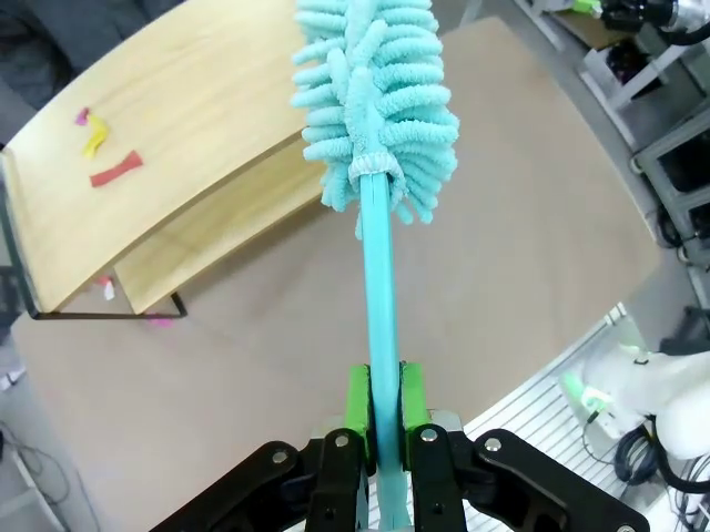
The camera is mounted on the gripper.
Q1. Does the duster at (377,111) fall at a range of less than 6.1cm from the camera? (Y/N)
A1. N.

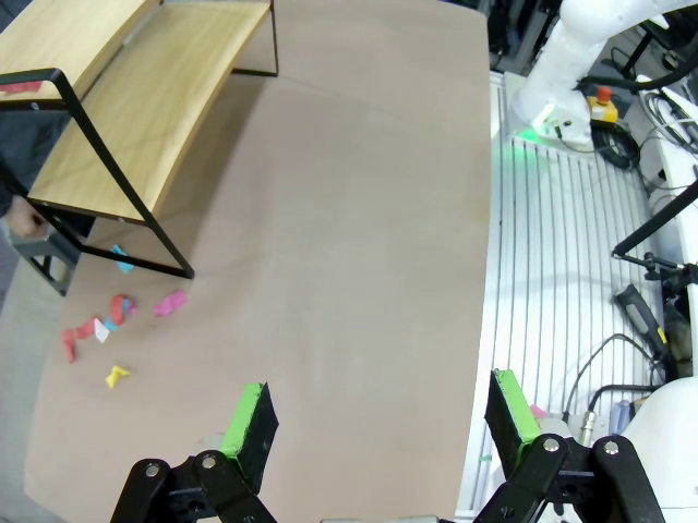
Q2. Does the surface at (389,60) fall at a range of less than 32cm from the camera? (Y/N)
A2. N.

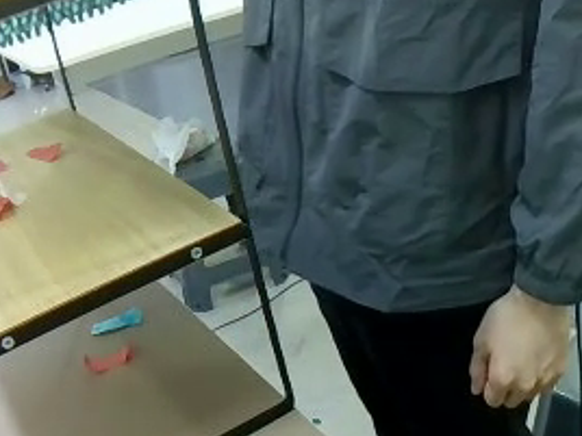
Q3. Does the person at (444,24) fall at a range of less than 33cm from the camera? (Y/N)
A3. N.

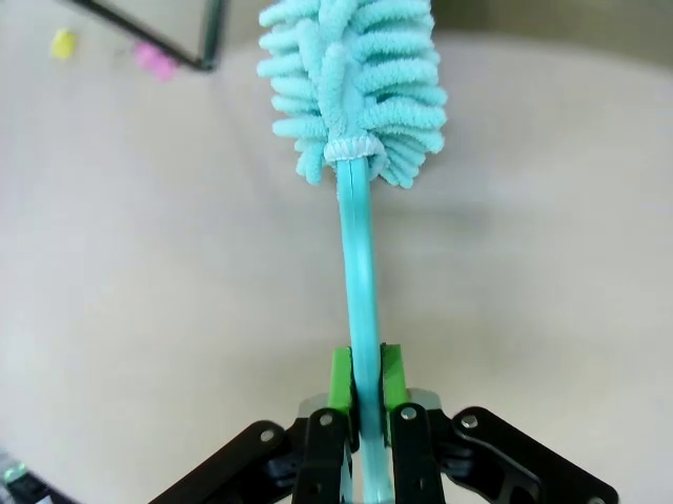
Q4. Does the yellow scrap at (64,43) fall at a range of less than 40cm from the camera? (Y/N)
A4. Y.

